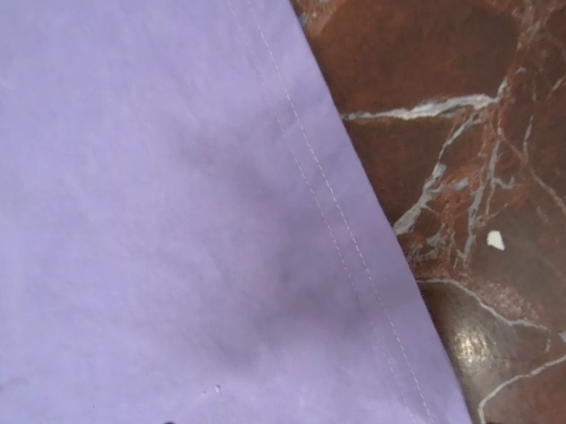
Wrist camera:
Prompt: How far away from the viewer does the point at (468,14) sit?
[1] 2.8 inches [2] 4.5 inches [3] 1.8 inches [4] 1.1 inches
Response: 2

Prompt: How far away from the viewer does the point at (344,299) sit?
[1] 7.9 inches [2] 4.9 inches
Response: 2

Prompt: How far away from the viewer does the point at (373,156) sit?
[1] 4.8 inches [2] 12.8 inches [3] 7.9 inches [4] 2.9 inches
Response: 1

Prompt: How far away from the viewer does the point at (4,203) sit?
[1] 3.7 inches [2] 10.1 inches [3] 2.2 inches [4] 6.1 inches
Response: 4

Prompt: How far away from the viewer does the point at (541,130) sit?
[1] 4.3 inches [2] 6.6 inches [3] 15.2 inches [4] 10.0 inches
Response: 1

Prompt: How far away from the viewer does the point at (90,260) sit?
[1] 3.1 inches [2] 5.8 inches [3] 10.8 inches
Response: 2

